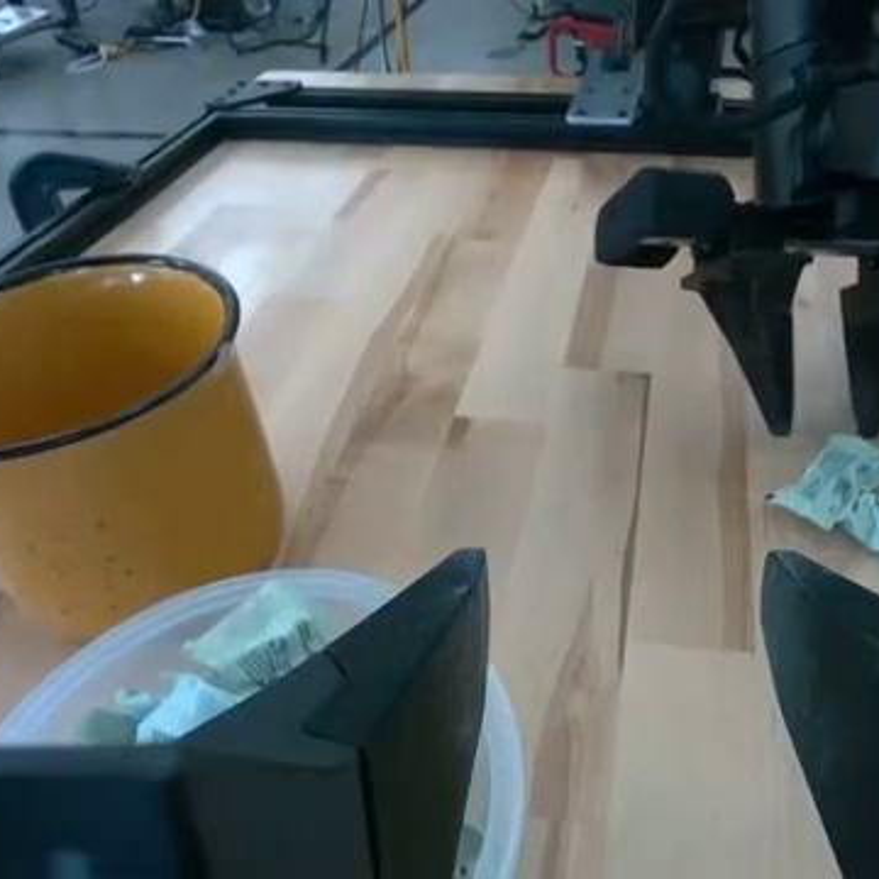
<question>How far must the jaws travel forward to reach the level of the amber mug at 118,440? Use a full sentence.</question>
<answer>Along where the gripper points, the separation between its tips and the amber mug at 118,440 is 0.107 m.</answer>
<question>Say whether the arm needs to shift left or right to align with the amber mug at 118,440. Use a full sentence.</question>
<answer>To bring the tool in line with the amber mug at 118,440, nudge it left.</answer>
